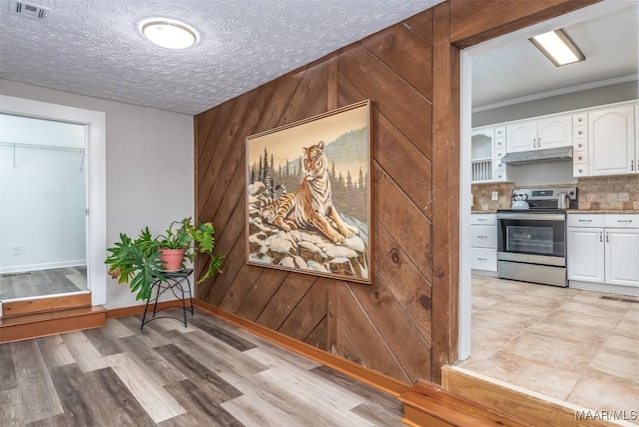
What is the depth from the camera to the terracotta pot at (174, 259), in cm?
359.4
